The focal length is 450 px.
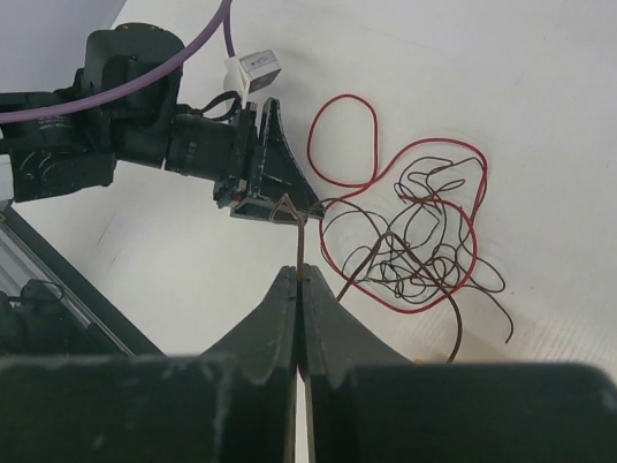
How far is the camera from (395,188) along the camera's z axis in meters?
0.456

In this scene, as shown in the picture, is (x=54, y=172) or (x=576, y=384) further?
(x=54, y=172)

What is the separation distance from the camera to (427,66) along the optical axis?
46.7cm

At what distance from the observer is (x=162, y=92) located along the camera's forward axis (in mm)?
346

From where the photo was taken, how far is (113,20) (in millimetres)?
758

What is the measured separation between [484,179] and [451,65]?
5.01 inches

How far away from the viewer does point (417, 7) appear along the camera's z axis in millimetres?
484

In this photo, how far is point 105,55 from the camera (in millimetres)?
311

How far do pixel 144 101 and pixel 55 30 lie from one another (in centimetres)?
50.1

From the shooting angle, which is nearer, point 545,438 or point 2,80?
point 545,438

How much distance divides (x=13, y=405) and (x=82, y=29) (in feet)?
2.793

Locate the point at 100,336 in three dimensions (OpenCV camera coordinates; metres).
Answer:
(-0.266, 0.135, 0.572)

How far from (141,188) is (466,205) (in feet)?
1.347

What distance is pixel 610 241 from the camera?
37.4 centimetres

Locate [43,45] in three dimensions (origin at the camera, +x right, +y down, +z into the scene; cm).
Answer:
(-41.9, -29.3, 69.1)

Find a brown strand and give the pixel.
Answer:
(301, 243)

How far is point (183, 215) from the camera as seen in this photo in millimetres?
557

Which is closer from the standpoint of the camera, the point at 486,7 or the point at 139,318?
the point at 486,7
